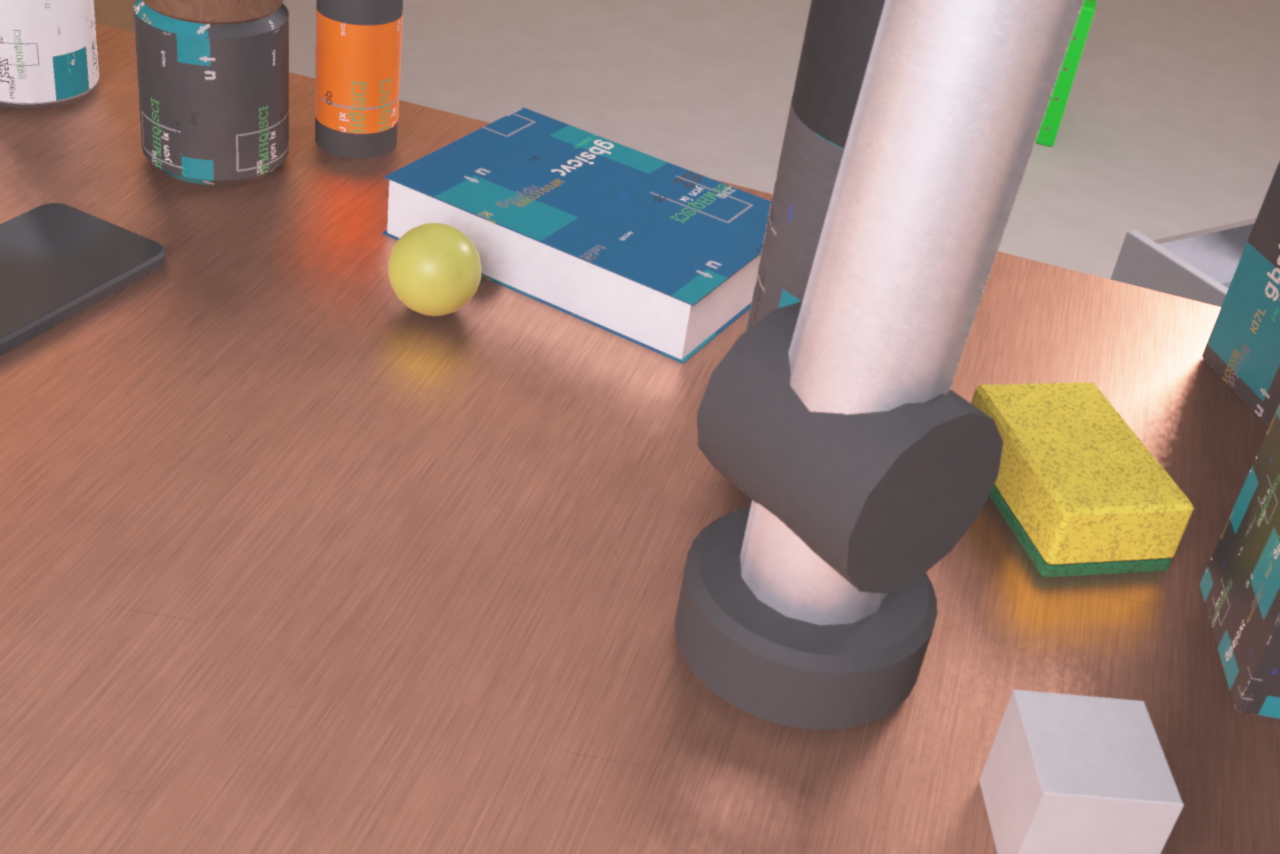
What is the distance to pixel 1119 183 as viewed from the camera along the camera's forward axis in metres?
2.485

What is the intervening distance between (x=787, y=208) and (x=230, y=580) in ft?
0.819

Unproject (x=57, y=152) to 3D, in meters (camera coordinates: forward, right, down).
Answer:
(0.809, -0.304, -0.143)

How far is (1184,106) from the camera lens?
2.806 m

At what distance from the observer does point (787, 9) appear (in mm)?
2955

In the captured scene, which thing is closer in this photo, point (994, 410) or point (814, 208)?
point (814, 208)

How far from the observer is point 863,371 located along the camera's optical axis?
1.555 feet

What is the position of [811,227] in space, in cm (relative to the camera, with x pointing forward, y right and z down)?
(58.4, 6.5, -7.5)

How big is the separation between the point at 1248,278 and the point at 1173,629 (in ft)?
0.740

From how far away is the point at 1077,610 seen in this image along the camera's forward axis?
60.9cm

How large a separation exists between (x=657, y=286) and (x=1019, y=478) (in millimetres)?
186

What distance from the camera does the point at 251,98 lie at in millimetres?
778

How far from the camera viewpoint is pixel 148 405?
2.099 ft

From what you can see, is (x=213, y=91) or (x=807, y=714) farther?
(x=213, y=91)

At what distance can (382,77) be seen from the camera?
82.7 centimetres

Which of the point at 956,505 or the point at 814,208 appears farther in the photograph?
the point at 814,208

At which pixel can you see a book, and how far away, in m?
(593, 228), 0.748 m

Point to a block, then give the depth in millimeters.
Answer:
(1078, 778), 473 millimeters

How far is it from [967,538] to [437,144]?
401 mm
